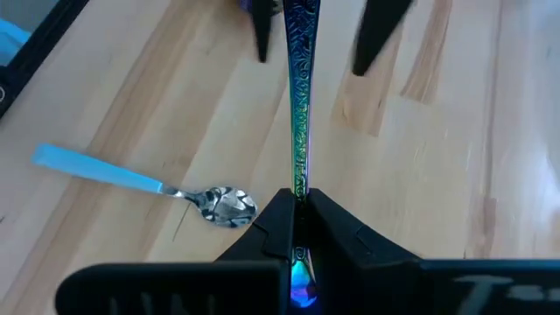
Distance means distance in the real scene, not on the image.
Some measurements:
distance between pixel (515, 21) and pixel (157, 27) = 363 millimeters.
which nearer pixel (157, 27) vs pixel (515, 21) = Pixel (157, 27).
pixel (459, 206) depth value = 230 millimeters.
range to pixel (279, 144) = 227 millimeters.
pixel (500, 176) distance from viewpoint = 243 millimeters.
depth of pixel (166, 147) = 215 millimeters.
